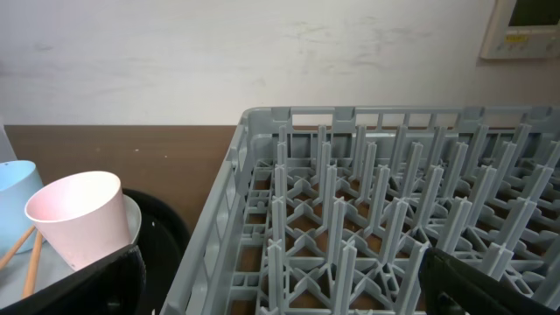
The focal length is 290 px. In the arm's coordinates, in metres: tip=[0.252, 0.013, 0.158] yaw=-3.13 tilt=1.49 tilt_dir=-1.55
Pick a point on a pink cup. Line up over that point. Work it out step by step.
Pink cup: pixel (61, 210)
Where the gripper would land: below the picture
Error right in the picture ~ -0.222 m
Error up in the picture ~ 0.153 m
Picture right, in the arm's axes = (cos(yaw), sin(yaw)) = (cos(-3.13), sin(-3.13)) = (-1.000, -0.012)
Picture up, in the arm's axes = (-sin(yaw), cos(yaw)) = (0.012, -1.000)
Move = error right * picture right + error up * picture up = -0.222 * (-1.000, -0.012) + 0.153 * (0.012, -1.000) = (0.224, -0.150) m
New position = tip + move = (0.252, 0.013) + (0.224, -0.150) = (0.476, -0.137) m
Distance to move = sqrt(0.224**2 + (-0.150)**2) = 0.270 m
Lined up before moving (within 0.02 m)? 0.270 >= 0.02, so no
